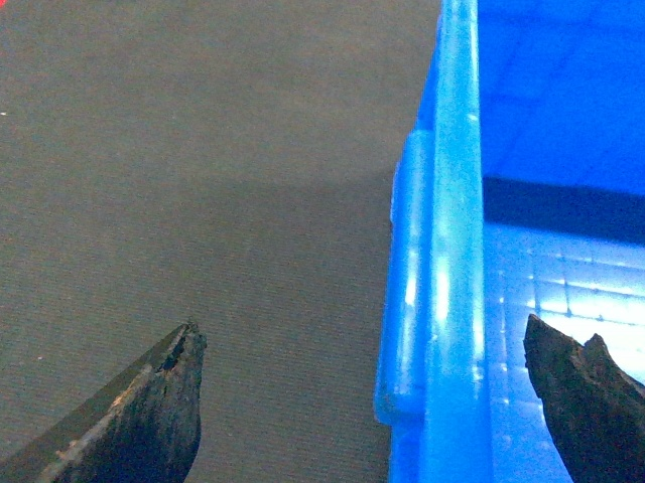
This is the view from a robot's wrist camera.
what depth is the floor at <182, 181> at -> 33 cm
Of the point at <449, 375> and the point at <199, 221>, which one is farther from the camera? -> the point at <199, 221>
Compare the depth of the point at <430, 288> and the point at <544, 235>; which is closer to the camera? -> the point at <430, 288>
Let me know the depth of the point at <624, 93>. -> 24 cm
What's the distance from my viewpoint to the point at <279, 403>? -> 25 cm
